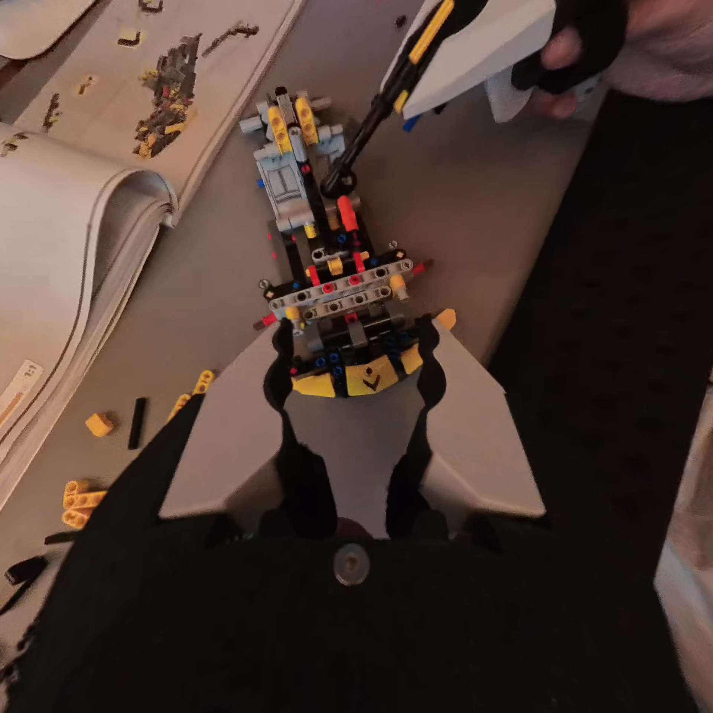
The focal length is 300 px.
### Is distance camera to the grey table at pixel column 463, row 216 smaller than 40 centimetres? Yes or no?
yes

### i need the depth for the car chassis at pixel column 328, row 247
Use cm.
17.7 centimetres

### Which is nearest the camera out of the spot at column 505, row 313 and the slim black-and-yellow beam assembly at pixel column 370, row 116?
the slim black-and-yellow beam assembly at pixel column 370, row 116

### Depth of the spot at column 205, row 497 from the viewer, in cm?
6.4 centimetres

